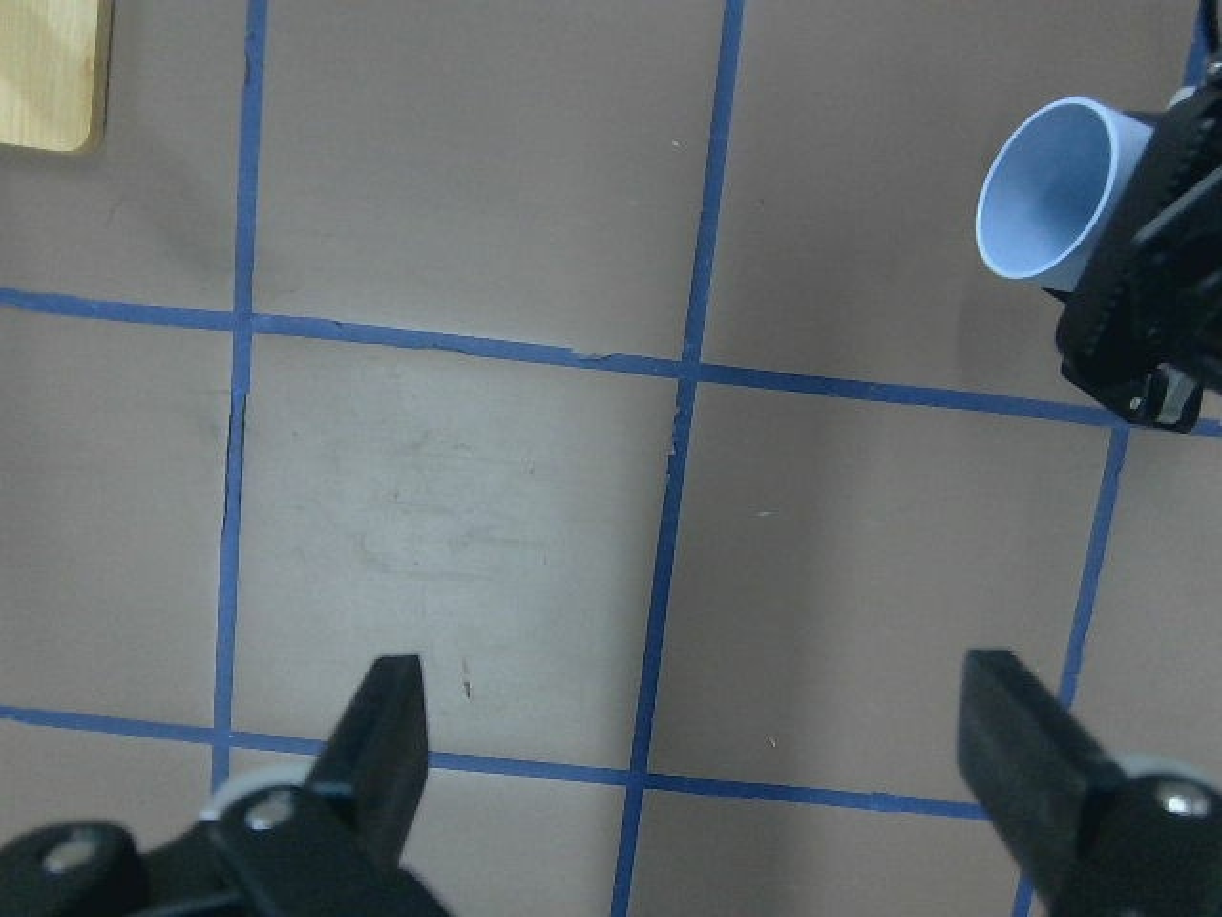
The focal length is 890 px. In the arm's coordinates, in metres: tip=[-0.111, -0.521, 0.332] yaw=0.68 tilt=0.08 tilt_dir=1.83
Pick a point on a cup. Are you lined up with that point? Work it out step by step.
Cup: at (1058, 176)
Where the gripper would land: (641, 449)
Error right in the image ≈ 0.181 m
Error up in the image ≈ 0.127 m
Image right, in the arm's axes = (cos(yaw), sin(yaw)) = (cos(0.68), sin(0.68)) = (0.778, 0.629)
Image up, in the arm's axes = (-sin(yaw), cos(yaw)) = (-0.629, 0.778)
Move = error right · image right + error up · image up = 0.181 · (0.778, 0.629) + 0.127 · (-0.629, 0.778) = (0.061, 0.213) m
Goal = tip + move = (-0.111, -0.521) + (0.061, 0.213) = (-0.050, -0.308) m
Distance to move = √(0.061² + 0.213²) = 0.222 m
Lined up (within 0.02 m)? 0.222 ≥ 0.02, so no
